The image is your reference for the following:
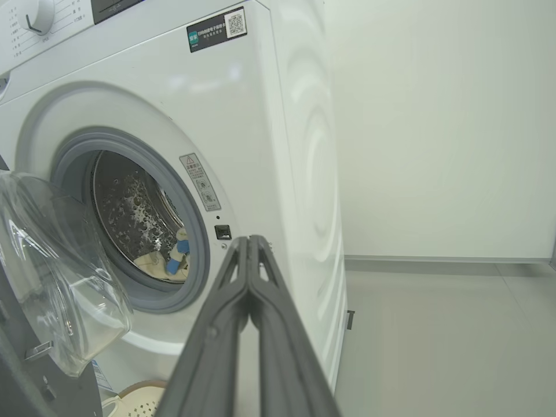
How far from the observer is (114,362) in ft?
1.914

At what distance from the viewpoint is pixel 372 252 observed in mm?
1009

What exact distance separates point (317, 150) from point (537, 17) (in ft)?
2.244

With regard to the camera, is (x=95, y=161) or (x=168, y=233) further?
(x=168, y=233)

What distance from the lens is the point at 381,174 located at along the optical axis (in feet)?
2.963

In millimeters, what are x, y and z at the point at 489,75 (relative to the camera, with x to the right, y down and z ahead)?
(530, -336, 751)

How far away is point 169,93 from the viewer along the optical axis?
306 mm

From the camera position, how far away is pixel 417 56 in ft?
2.532

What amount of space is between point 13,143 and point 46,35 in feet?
0.632

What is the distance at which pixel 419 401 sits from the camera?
600mm

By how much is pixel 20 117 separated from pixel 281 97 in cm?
41.7

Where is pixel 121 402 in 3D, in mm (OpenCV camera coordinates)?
(-297, 373, 514)

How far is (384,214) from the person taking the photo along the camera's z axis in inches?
37.30

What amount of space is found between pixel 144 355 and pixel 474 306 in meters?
0.856

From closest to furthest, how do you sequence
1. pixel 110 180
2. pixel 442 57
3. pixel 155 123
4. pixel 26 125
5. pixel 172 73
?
pixel 172 73
pixel 155 123
pixel 26 125
pixel 110 180
pixel 442 57

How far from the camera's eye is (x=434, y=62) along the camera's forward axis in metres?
0.768

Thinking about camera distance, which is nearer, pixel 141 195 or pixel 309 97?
pixel 309 97

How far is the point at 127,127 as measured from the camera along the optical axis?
0.358 meters

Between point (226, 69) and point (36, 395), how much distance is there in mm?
314

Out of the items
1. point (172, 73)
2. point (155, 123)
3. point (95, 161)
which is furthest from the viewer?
point (95, 161)

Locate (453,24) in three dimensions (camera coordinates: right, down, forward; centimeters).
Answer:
(43.4, -45.7, 73.0)

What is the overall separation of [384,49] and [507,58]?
0.290 meters
